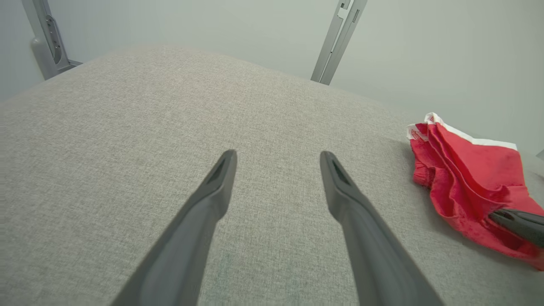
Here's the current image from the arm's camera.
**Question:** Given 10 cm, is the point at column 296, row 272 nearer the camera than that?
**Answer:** No

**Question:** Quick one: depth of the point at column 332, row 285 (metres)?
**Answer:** ~0.157 m

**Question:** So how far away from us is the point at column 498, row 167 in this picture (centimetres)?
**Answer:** ~23.3 cm

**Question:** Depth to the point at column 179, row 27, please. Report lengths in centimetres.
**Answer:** ~71.1 cm

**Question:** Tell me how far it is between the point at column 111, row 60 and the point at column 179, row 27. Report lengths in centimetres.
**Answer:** ~46.7 cm

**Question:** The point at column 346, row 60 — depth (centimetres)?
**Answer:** ~69.9 cm

